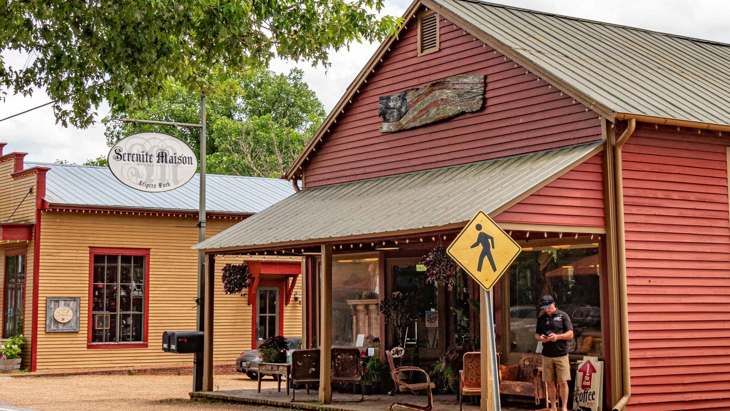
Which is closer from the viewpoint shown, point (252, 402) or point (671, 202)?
point (671, 202)

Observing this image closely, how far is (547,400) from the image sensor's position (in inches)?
522

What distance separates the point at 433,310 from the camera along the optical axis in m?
16.9

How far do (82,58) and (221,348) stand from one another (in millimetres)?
17112

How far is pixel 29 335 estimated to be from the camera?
24889 mm

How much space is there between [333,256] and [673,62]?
6.94m

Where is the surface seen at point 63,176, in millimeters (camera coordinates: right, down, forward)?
(-8258, -809, 27341)

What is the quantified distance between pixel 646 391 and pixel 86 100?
803 cm

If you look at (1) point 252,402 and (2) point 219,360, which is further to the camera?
(2) point 219,360

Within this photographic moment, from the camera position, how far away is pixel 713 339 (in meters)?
13.8

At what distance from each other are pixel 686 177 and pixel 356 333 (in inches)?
278

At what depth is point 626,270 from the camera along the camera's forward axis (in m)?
13.0

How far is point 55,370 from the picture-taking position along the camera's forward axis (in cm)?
2478

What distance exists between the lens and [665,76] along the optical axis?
15.8 metres

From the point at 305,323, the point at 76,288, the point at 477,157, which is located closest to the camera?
the point at 477,157

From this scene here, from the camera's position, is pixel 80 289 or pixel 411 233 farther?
pixel 80 289

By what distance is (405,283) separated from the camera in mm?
17369

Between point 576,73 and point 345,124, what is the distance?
17.9 ft

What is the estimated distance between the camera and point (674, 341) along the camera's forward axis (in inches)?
529

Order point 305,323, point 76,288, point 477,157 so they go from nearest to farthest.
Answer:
point 477,157
point 305,323
point 76,288

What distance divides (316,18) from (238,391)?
8.33 meters

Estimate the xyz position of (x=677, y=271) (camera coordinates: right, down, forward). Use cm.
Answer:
(430, 90, 1358)

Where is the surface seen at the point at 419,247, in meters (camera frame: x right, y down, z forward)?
(0.93, 0.72, 16.86)
